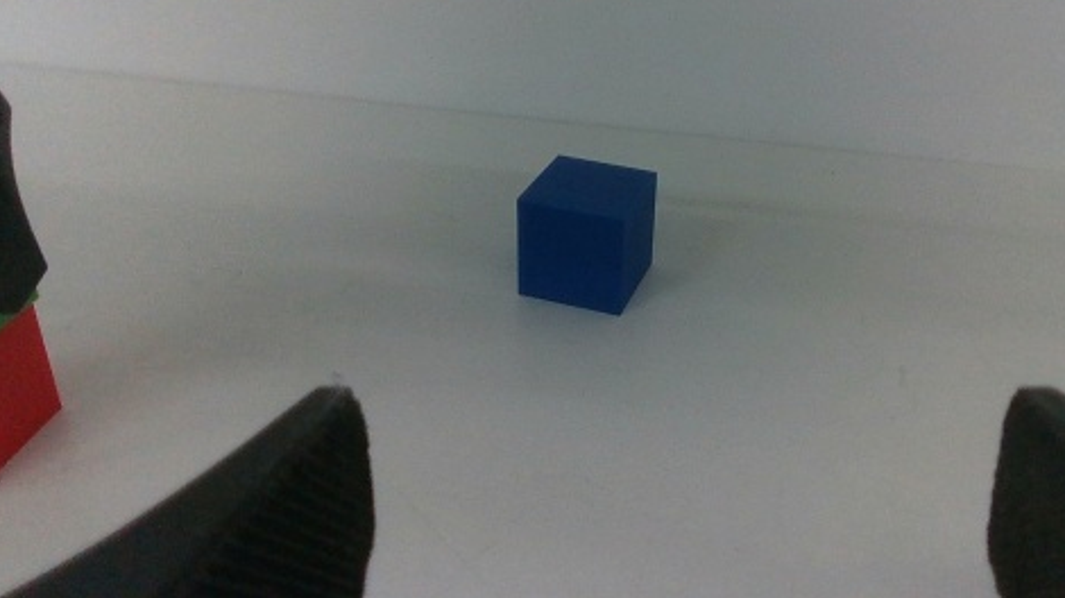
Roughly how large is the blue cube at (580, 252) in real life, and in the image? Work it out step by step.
Real span ≈ 6.9 cm
Edge pixels: (572, 306), (596, 160)
Span in the image = √((596 − 572)² + (306 − 160)²) = 148 px
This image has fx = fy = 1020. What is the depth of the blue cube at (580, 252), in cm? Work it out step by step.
Distance from the camera = focal length × real span ÷ span in the image = 1020 × 6.9 ÷ 148 = 47.6 cm
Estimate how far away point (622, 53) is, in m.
0.63
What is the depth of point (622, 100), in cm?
64.4
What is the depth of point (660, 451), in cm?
38.1
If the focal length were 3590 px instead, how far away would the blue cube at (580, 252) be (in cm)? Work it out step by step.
Distance from the camera = focal length × real span ÷ span in the image = 3590 × 6.9 ÷ 148 = 167.4 cm
